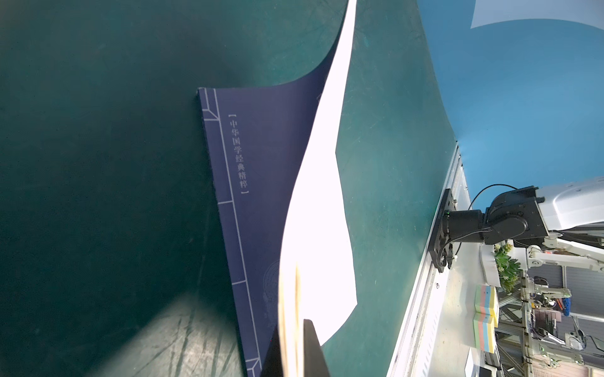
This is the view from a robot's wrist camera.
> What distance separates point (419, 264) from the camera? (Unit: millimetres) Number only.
340
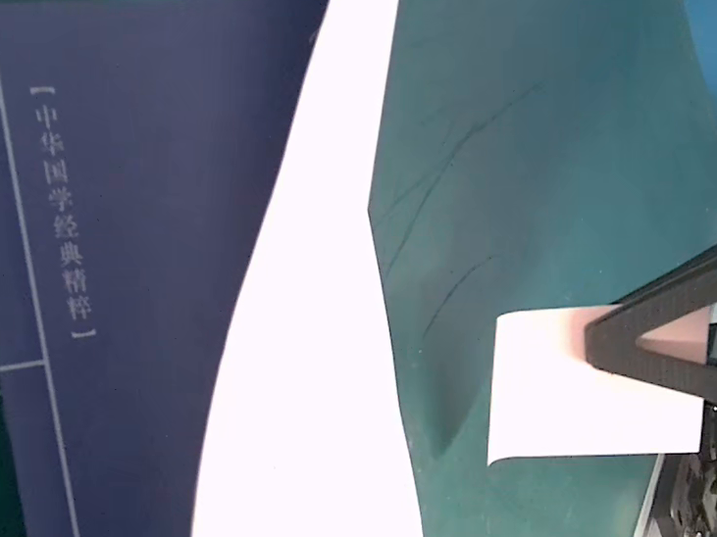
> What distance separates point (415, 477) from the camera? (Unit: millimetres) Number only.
221
